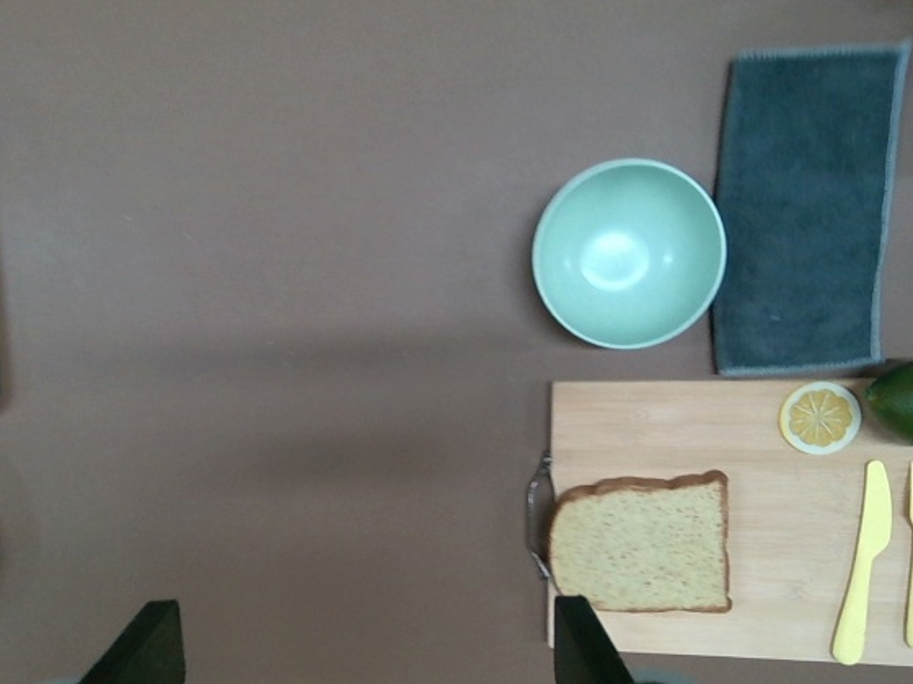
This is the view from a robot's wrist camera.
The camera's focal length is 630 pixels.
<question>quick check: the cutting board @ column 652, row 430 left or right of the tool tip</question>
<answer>right</answer>
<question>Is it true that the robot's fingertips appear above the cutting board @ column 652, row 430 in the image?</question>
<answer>no</answer>
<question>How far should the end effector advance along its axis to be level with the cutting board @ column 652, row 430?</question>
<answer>13.6 inches</answer>
